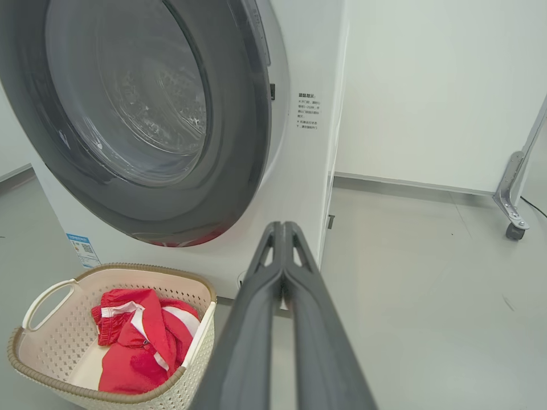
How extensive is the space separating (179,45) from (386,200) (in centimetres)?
86.3

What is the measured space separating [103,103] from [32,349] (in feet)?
1.319

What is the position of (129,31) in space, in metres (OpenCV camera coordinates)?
(-0.201, -0.243, 0.401)

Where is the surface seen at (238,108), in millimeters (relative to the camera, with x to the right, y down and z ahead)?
(-40, -110, 328)

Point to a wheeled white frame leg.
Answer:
(514, 216)

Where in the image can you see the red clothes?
(140, 342)

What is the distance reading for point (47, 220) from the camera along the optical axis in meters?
0.910

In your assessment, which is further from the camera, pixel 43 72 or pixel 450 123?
pixel 450 123

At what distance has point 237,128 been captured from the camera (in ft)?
1.122

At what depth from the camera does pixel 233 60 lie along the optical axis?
30.3 centimetres

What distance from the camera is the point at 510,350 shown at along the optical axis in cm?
52.9

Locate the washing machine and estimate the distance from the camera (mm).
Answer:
(306, 170), 407 mm

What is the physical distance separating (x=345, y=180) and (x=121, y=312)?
93.0 cm

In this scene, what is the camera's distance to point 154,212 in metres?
0.453

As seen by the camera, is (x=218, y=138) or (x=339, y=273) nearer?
(x=218, y=138)

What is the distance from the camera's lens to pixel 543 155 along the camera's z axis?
1486 millimetres

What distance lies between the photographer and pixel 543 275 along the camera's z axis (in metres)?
0.710

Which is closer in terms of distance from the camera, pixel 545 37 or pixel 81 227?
pixel 81 227

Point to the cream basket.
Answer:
(49, 376)

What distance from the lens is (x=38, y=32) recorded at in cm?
39.8

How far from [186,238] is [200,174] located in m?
0.110
